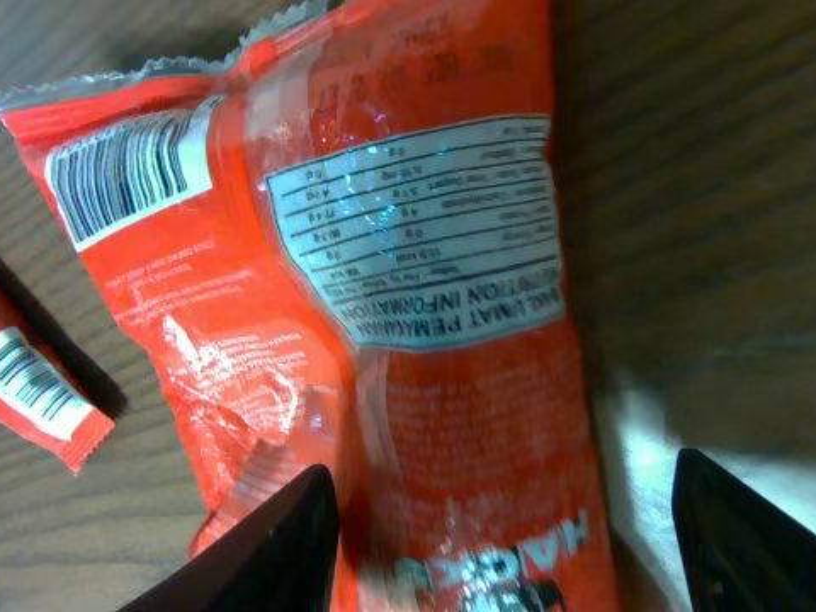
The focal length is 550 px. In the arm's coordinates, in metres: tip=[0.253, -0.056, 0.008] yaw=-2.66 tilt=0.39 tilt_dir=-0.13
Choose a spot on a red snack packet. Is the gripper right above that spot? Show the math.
Red snack packet: at (11, 374)
Where the gripper would land: (490, 506)
Offset right in the image ≈ -0.141 m
Offset up in the image ≈ 0.003 m
Image right, in the arm's axes = (cos(yaw), sin(yaw)) = (cos(-2.66), sin(-2.66)) = (-0.886, -0.463)
Image up, in the arm's axes = (-sin(yaw), cos(yaw)) = (0.463, -0.886)
Move = offset right × image right + offset up × image up = -0.141 × (-0.886, -0.463) + 0.003 × (0.463, -0.886) = (0.126, 0.063) m
Goal = tip + move = (0.253, -0.056) + (0.126, 0.063) = (0.379, 0.007) m
Length of the move = √(0.126² + 0.063²) = 0.141 m
Lined up (within 0.02 m)? 0.141 ≥ 0.02, so no
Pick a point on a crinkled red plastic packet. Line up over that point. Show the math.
Crinkled red plastic packet: at (298, 187)
Where the gripper would land: (490, 506)
Offset right in the image ≈ -0.025 m
Offset up in the image ≈ 0.053 m
Image right, in the arm's axes = (cos(yaw), sin(yaw)) = (cos(-2.66), sin(-2.66)) = (-0.886, -0.463)
Image up, in the arm's axes = (-sin(yaw), cos(yaw)) = (0.463, -0.886)
Move = offset right × image right + offset up × image up = -0.025 × (-0.886, -0.463) + 0.053 × (0.463, -0.886) = (0.047, -0.035) m
Goal = tip + move = (0.253, -0.056) + (0.047, -0.035) = (0.300, -0.091) m
Length of the move = √(0.047² + (-0.035)²) = 0.059 m
Already lined up (within 0.02 m)? 0.059 ≥ 0.02, so no
